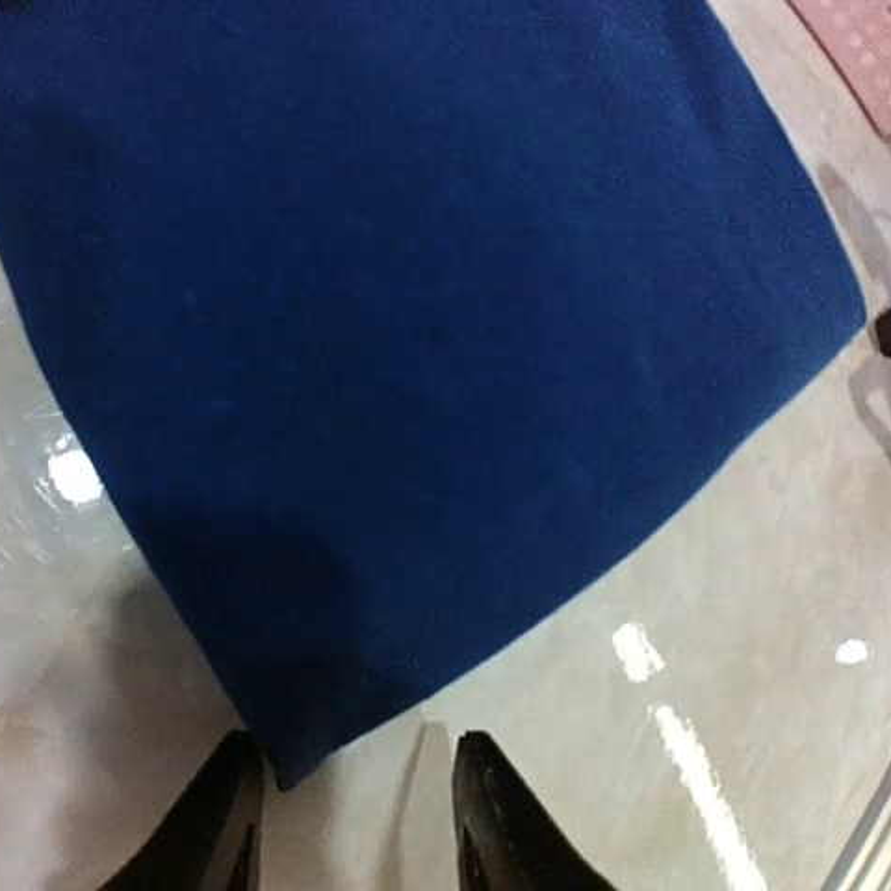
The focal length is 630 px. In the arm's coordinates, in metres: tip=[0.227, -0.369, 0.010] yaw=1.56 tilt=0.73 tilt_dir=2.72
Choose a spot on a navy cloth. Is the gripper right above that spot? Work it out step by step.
Navy cloth: at (411, 296)
Where the gripper would land: (341, 750)
Gap right in the image ≈ 0.011 m
Gap up in the image ≈ 0.082 m
Image right, in the arm's axes = (cos(yaw), sin(yaw)) = (cos(1.56), sin(1.56)) = (0.011, 1.000)
Image up, in the arm's axes = (-sin(yaw), cos(yaw)) = (-1.000, 0.011)
Move = gap right × image right + gap up × image up = 0.011 × (0.011, 1.000) + 0.082 × (-1.000, 0.011) = (-0.082, 0.012) m
Target = tip + move = (0.227, -0.369) + (-0.082, 0.012) = (0.145, -0.357) m
Length of the move = √((-0.082)² + 0.012²) = 0.083 m
Lined up (within 0.02 m)? 0.083 ≥ 0.02, so no
